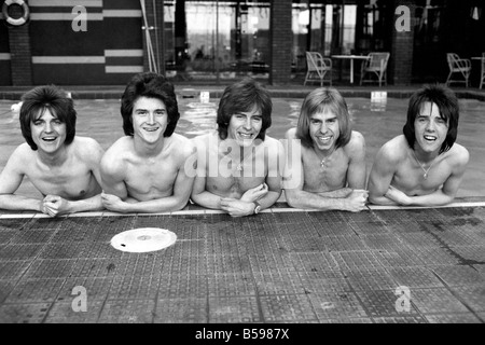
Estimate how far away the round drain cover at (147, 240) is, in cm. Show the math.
Edges: (109, 242), (177, 237)
True size ≈ 37.7 cm
Size in pixels = √((177 − 109)² + (242 − 237)²) = 68 px
Focal length ≈ 540 px
Distance from the camera = focal length × true size ÷ size in pixels = 540 × 37.7 ÷ 68 = 299.4 cm
